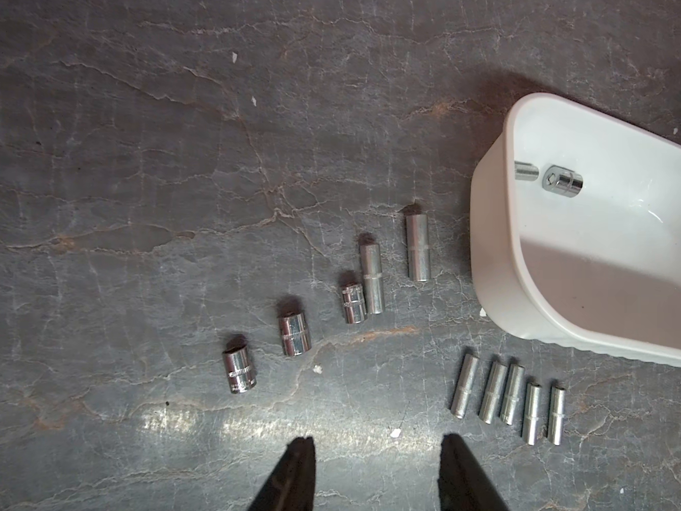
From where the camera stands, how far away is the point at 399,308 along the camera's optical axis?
26.6cm

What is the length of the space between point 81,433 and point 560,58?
1.487 ft

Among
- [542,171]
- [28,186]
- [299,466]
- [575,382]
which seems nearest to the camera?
[299,466]

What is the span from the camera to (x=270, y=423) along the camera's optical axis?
247mm

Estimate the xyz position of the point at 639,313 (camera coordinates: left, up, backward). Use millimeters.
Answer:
(-273, -49, -285)

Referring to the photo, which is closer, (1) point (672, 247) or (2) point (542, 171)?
(2) point (542, 171)

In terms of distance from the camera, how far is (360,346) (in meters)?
0.260

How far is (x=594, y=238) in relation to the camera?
29.2 centimetres

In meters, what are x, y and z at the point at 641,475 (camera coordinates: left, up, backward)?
(-0.307, -0.209, -0.317)

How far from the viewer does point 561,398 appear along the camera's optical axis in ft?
0.941

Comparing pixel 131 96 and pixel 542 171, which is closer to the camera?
pixel 131 96

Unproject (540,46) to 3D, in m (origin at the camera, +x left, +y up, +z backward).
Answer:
(-0.181, 0.176, -0.291)

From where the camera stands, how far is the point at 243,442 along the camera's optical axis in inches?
9.59

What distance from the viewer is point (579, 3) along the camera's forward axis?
0.300 meters

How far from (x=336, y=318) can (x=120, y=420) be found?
0.147 m

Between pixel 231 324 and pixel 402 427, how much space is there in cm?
14.9

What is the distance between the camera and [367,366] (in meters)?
0.261

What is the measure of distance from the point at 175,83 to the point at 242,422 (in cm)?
21.5

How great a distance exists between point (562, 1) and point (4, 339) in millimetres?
482

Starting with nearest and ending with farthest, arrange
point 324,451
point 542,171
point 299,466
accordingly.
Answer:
point 299,466 < point 324,451 < point 542,171

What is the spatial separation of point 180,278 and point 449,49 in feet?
0.856

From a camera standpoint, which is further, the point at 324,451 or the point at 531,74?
the point at 531,74

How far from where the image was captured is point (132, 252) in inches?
9.10
